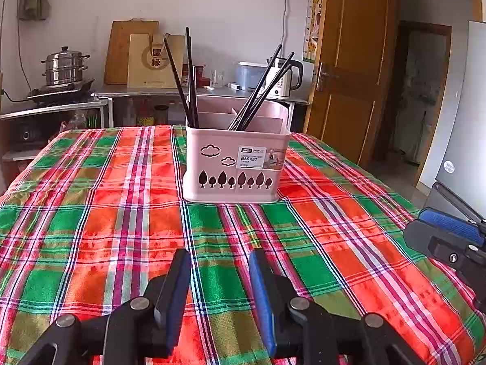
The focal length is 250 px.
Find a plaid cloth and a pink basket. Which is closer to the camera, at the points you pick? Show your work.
Plaid cloth: at (97, 217), depth ≈ 30.3 cm
Pink basket: at (230, 167), depth ≈ 35.3 cm
Comparison: 30.3 < 35.3
Answer: plaid cloth
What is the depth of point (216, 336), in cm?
18.7
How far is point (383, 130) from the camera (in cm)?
279.9
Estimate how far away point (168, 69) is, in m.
1.29
